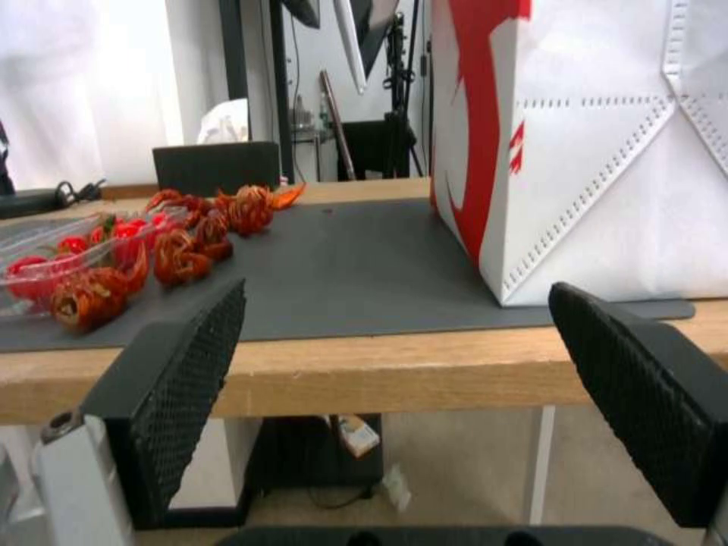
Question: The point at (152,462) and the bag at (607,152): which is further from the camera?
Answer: The bag at (607,152)

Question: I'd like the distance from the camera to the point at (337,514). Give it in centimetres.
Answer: 108.1 cm

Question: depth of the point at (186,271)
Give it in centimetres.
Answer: 30.4 cm

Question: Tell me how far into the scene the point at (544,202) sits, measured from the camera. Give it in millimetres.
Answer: 227 mm

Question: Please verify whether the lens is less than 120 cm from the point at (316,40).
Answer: No

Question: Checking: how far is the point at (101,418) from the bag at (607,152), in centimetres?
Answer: 26.1 cm

